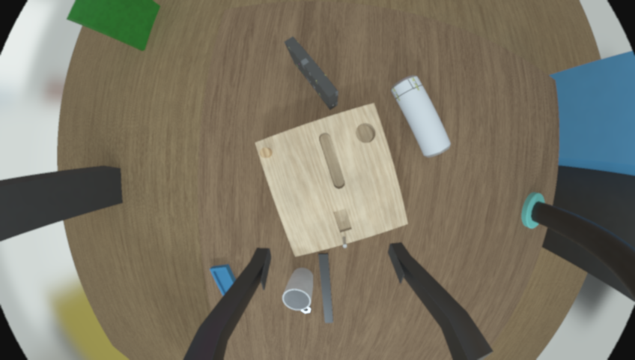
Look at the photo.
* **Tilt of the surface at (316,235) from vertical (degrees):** 90
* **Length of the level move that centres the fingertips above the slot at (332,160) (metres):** 0.065
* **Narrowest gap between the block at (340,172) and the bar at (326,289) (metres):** 0.020
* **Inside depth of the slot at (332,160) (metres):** 0.027
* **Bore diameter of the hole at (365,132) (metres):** 0.032
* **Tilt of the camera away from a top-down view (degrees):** 8
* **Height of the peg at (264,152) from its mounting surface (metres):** 0.015
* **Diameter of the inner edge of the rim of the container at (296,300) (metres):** 0.045
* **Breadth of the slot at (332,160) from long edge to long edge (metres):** 0.019
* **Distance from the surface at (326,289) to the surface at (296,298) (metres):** 0.068
